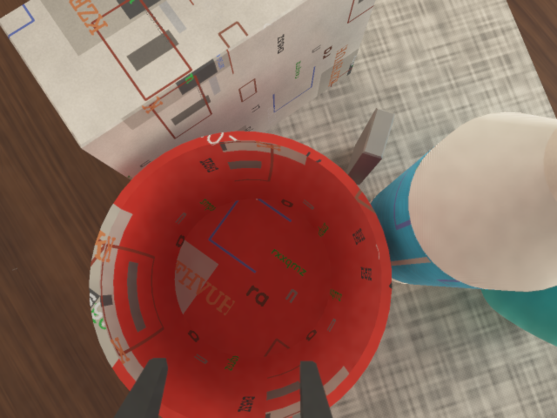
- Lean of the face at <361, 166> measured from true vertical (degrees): 0
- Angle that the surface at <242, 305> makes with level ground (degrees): 0
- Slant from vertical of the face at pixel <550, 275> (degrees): 27
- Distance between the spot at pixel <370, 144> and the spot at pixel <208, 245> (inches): 4.4
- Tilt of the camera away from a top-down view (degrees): 9
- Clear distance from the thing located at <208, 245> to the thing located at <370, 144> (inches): 0.8
